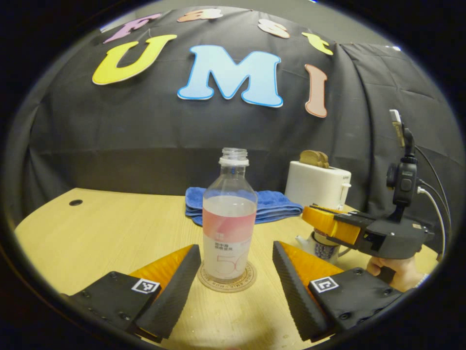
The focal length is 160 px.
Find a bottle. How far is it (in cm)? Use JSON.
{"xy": [229, 198], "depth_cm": 14.5}
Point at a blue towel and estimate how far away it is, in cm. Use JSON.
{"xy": [277, 208], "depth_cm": 43.4}
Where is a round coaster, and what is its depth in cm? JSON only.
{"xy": [238, 284], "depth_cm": 17.8}
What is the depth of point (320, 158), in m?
0.441
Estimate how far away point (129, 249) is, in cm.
22.5
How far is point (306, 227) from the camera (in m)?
0.377
